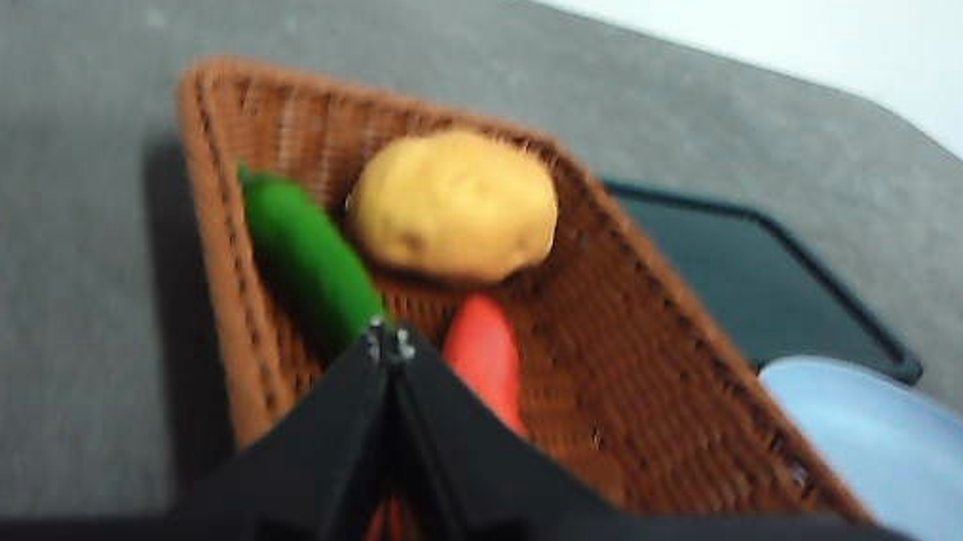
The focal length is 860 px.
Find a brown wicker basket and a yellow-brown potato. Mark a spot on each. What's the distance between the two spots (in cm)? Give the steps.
Brown wicker basket: pixel (639, 395), depth ≈ 32.3 cm
Yellow-brown potato: pixel (454, 205), depth ≈ 32.8 cm
Offset in the image plane ≈ 9.8 cm
Depth offset = 32.8 - 32.3 = 0.5 cm
Total distance = √(offset in the image plane² + depth offset²) = √(9.8² + 0.5²) = 9.8 cm
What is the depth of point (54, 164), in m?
0.347
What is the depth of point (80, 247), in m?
0.314
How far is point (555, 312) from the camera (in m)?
0.368
